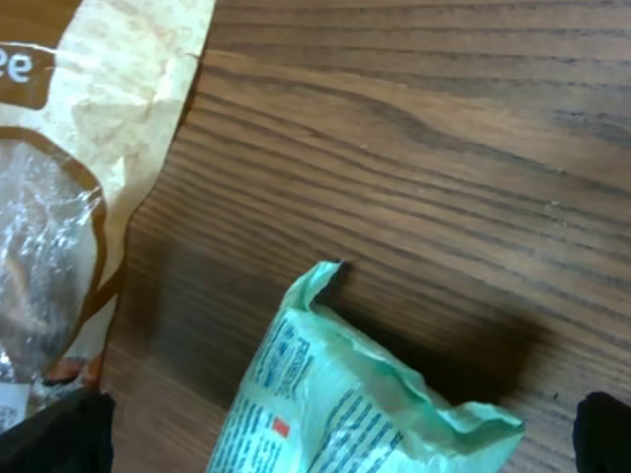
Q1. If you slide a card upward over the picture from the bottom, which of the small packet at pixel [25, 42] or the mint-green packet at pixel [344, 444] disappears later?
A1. the small packet

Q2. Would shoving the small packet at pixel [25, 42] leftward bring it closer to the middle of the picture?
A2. no

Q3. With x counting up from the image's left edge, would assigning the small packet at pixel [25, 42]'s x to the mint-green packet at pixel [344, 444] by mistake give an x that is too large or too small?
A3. too small

